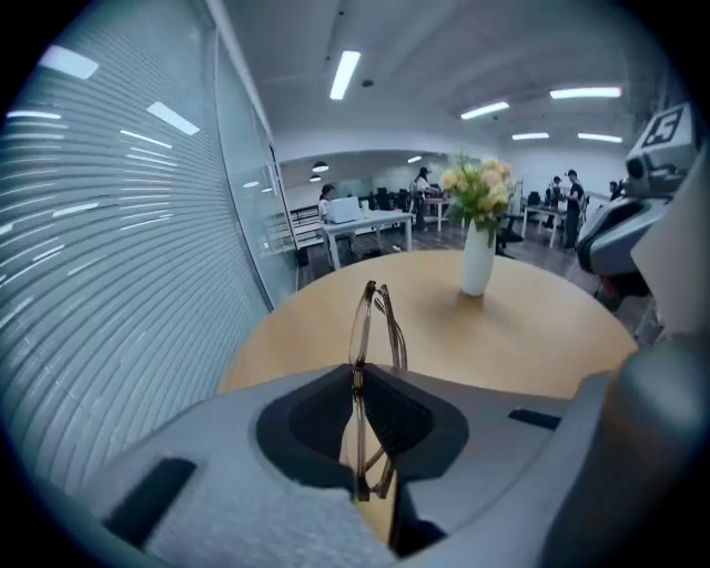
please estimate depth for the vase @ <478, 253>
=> 331 mm, roughly.
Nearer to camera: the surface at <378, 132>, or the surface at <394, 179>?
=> The surface at <378, 132> sits closer.
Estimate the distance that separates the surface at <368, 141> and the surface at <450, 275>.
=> Close to 4531 mm.
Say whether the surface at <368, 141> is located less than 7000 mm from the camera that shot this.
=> Yes
